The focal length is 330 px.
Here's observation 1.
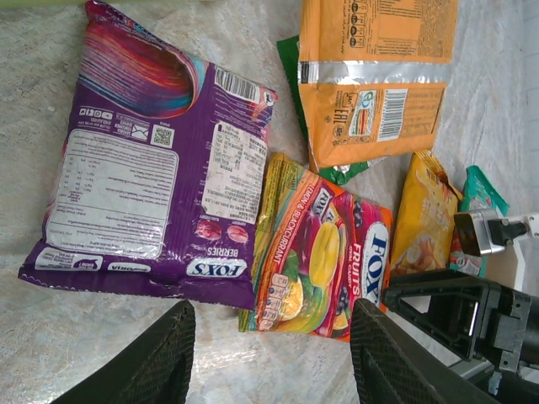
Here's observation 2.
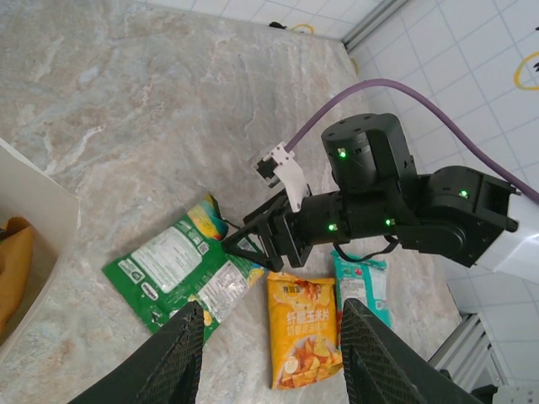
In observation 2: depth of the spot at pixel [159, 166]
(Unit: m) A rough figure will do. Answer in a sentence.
The z-distance from the camera to the spot at pixel [159, 166] is 0.42m.

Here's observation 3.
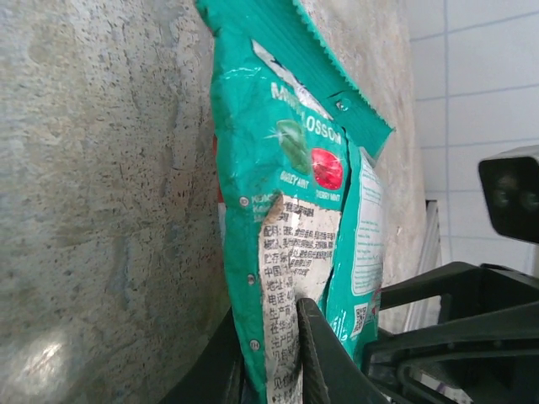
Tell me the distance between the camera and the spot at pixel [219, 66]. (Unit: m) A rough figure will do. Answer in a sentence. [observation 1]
Seen from the camera, the spot at pixel [219, 66] lies at a depth of 0.24m.

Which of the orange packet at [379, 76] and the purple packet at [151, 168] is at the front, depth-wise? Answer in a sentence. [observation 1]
Between the orange packet at [379, 76] and the purple packet at [151, 168], the one more in the foreground is the purple packet.

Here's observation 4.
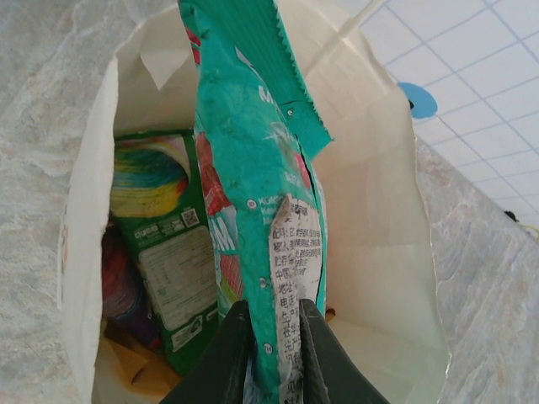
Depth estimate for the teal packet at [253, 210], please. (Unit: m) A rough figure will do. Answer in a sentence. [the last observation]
The teal packet at [253, 210] lies at roughly 0.07m from the camera.

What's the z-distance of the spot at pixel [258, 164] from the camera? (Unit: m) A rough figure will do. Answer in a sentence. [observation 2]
The estimated depth of the spot at pixel [258, 164] from the camera is 0.36m.

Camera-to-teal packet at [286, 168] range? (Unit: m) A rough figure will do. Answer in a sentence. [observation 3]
The teal packet at [286, 168] appears at a camera distance of 0.08m.

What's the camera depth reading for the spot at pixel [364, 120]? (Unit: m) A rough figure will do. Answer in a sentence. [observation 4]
The distance from the camera to the spot at pixel [364, 120] is 0.20m.

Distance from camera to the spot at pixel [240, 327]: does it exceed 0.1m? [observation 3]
No.

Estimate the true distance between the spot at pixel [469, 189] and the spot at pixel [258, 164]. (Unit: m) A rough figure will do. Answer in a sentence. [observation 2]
The Euclidean distance from the spot at pixel [469, 189] to the spot at pixel [258, 164] measures 0.20m.

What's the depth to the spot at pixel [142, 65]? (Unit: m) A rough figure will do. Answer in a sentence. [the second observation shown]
By my estimate, the spot at pixel [142, 65] is 0.45m from the camera.

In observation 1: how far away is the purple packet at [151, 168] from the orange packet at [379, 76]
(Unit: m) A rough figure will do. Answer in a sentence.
The orange packet at [379, 76] and the purple packet at [151, 168] sit about 0.19m from each other.

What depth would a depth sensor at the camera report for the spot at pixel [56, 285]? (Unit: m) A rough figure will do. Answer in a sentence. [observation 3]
Measured from the camera, the spot at pixel [56, 285] is 0.06m away.

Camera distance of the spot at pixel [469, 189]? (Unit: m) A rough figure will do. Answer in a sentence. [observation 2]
From where the picture was taken, the spot at pixel [469, 189] is about 0.28m away.

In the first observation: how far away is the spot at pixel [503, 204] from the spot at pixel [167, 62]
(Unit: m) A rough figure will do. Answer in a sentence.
The 3D distance between the spot at pixel [167, 62] and the spot at pixel [503, 204] comes to 0.50m.

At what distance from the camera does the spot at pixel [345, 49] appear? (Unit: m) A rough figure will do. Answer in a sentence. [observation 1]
The estimated depth of the spot at pixel [345, 49] from the camera is 0.25m.

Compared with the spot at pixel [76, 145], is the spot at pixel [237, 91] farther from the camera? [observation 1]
Yes.

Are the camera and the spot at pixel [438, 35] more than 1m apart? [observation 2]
No.

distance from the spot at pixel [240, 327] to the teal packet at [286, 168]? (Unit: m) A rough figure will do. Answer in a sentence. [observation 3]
Measured point to point, the spot at pixel [240, 327] and the teal packet at [286, 168] are 0.04m apart.

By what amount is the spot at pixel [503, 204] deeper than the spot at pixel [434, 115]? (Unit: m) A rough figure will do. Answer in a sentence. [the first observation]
The front-to-back separation from the spot at pixel [434, 115] back to the spot at pixel [503, 204] is 0.15m.

